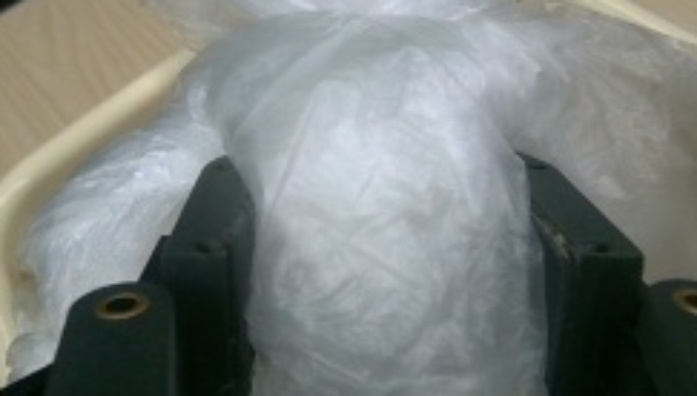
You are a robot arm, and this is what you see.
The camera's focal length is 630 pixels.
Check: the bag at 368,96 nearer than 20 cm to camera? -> Yes
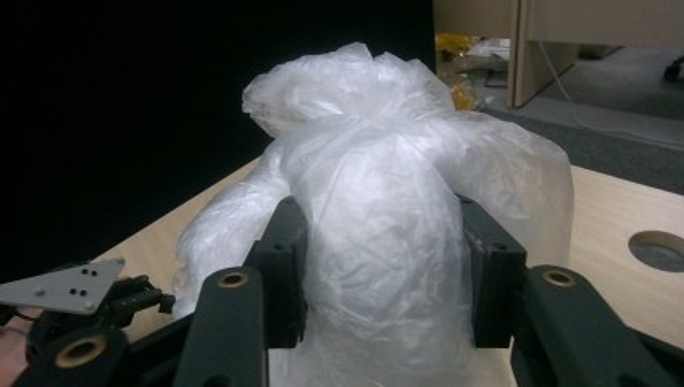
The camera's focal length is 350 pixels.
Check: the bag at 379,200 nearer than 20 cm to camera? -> Yes
